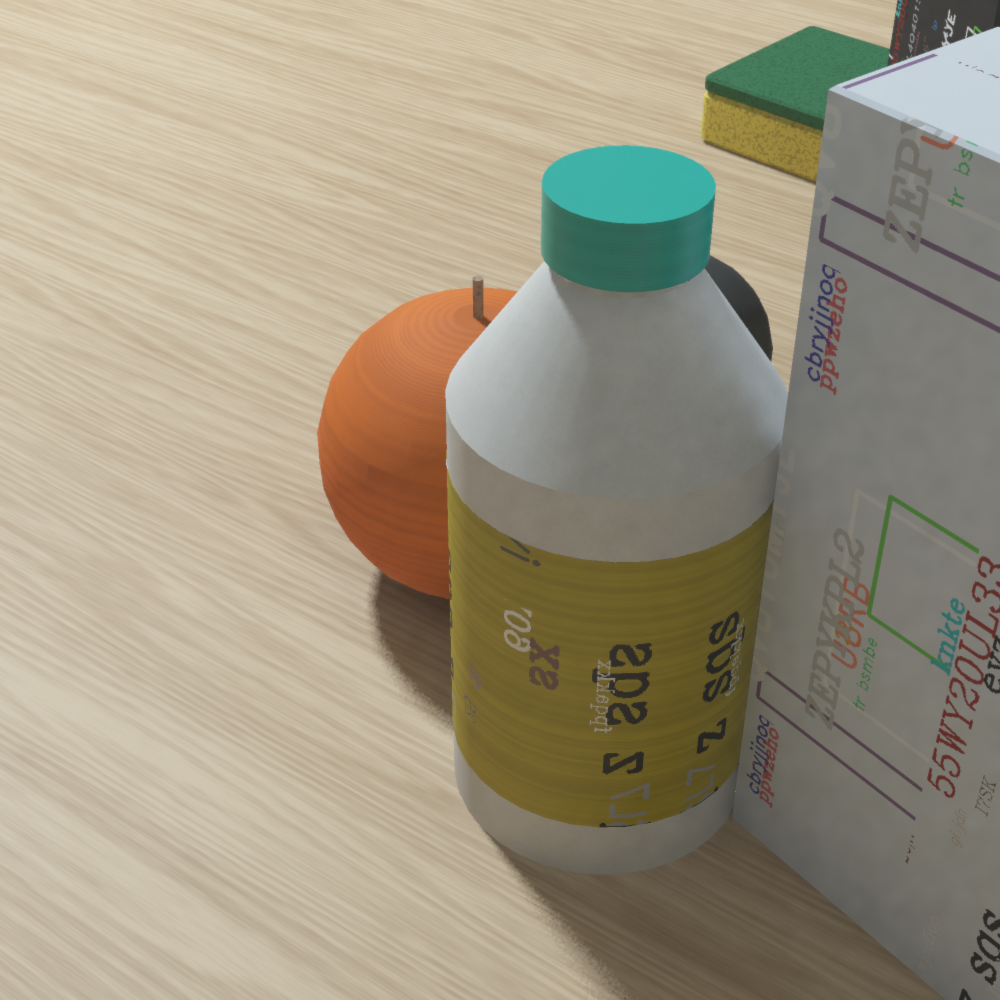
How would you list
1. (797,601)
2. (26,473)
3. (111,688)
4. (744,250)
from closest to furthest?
(797,601)
(111,688)
(26,473)
(744,250)

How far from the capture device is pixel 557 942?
323mm

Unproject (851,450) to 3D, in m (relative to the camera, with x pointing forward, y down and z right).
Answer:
(0.274, -0.008, 0.060)

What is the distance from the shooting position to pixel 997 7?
14.80 inches

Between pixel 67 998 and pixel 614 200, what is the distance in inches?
7.32

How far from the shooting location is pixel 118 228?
56.5 cm

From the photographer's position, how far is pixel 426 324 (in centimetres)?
37.5

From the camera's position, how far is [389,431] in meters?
0.36

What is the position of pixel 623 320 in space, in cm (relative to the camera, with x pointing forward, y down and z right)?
(27.5, -3.1, 2.1)

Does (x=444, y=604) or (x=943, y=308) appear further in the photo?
(x=444, y=604)

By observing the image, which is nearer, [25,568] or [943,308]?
[943,308]

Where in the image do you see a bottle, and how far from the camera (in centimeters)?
(609, 527), 28.0 centimeters

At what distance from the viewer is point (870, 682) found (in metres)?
0.29

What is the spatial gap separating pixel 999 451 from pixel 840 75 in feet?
1.29

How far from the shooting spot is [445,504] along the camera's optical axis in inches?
14.23

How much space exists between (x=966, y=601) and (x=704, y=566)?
4.8 centimetres

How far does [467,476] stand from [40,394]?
0.23 metres

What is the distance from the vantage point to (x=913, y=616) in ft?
0.91
